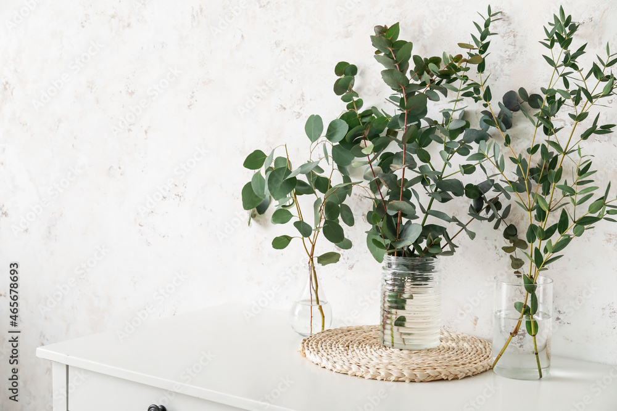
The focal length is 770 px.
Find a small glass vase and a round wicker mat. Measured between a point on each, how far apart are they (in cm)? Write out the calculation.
Small glass vase: at (522, 327), depth ≈ 137.2 cm
Round wicker mat: at (392, 360), depth ≈ 140.8 cm
Offset across the image ≈ 23.7 cm
Depth offset = 140.8 − 137.2 = 3.6 cm
Total distance = √(offset across the image² + depth offset²) = √(23.7² + 3.6²) = 24.0 cm
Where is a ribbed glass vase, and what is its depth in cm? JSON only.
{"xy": [410, 303], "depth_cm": 144.6}
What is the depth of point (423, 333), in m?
1.451
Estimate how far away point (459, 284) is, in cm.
160.7
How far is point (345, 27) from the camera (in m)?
1.739
